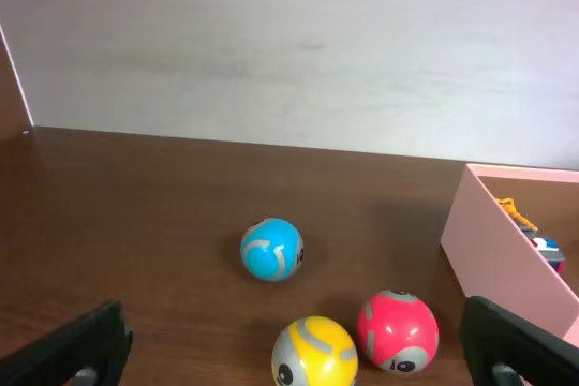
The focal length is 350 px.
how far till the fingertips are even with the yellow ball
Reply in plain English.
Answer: 79mm from the fingertips.
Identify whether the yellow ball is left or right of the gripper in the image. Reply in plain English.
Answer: Confirmed: right.
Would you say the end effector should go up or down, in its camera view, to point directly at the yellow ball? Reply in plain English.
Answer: Needs to go down.
